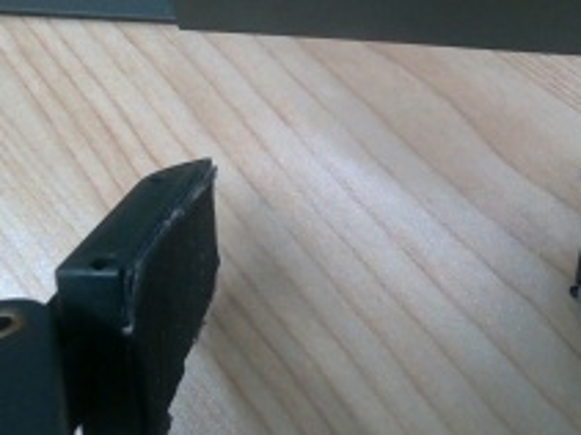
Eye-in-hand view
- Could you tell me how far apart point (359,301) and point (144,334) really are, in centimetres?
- Approximately 5.0 centimetres.
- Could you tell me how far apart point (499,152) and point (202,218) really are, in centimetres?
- Approximately 6.3 centimetres.
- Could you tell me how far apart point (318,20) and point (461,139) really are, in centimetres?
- Approximately 4.2 centimetres.
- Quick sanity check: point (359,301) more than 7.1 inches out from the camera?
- No.
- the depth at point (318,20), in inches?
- Approximately 5.1 inches.
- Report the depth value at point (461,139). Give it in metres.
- Approximately 0.119 metres.
